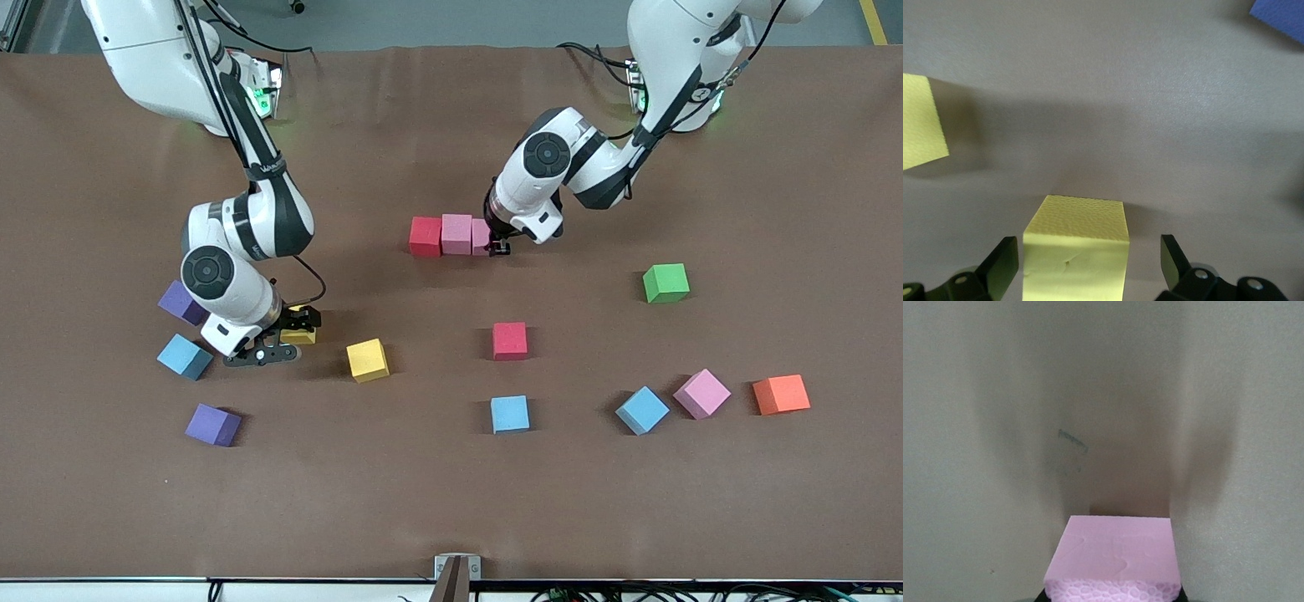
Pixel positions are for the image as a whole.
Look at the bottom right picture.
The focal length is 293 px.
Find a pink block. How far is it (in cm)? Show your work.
Location: (1114, 591)
Edge pixels: (1045, 589), (1180, 589)
Span in pixels = 1180 − 1045 = 135 px
Actual span ≈ 5.7 cm
Depth = focal length × actual span ÷ span in pixels = 293 × 5.7 ÷ 135 = 12.4 cm
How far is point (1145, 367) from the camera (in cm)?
14.9
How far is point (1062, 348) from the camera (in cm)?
15.3
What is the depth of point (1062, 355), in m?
0.154
